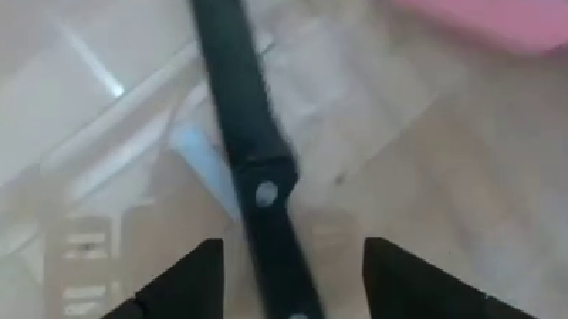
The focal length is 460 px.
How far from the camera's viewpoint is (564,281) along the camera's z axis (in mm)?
166

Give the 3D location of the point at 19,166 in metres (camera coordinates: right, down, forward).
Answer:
(-0.078, 0.002, 0.129)

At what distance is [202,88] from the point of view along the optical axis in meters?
0.142

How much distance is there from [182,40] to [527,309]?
5.77 inches

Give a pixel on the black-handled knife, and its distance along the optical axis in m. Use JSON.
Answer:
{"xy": [244, 156], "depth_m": 0.138}

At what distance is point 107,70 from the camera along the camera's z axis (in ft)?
0.445

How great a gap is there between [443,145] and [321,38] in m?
0.054

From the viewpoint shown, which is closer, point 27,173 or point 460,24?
point 27,173

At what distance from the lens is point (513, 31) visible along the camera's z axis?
0.514ft

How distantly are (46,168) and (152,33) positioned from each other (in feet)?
0.170

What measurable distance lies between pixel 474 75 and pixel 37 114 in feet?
0.463

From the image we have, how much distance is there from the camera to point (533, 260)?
163mm

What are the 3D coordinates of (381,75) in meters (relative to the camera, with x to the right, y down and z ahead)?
(0.031, -0.027, 0.154)

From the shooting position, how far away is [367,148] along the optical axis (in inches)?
6.00

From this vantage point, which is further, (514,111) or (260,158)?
(514,111)

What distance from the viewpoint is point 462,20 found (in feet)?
0.500

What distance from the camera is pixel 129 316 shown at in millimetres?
66
